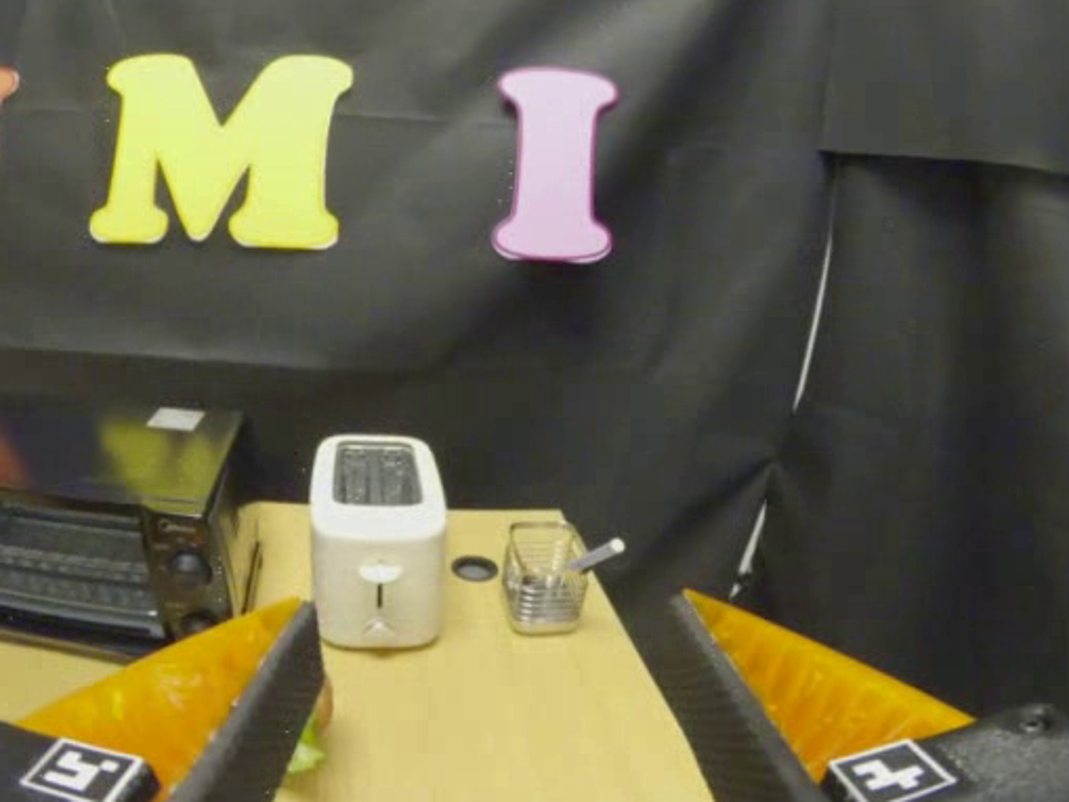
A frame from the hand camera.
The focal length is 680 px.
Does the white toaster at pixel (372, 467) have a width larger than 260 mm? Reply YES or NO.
NO
